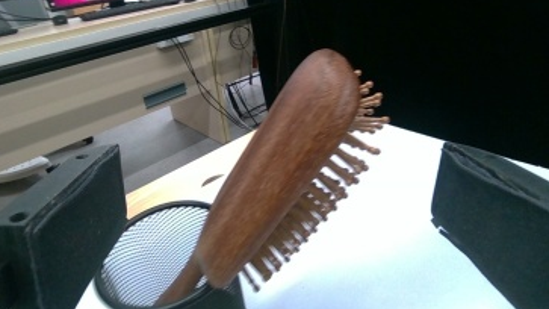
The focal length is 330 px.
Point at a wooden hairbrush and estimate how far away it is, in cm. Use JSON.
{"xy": [280, 193], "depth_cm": 13.8}
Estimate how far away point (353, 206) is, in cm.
35.6
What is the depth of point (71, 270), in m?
0.069
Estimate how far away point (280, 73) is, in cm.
142.1
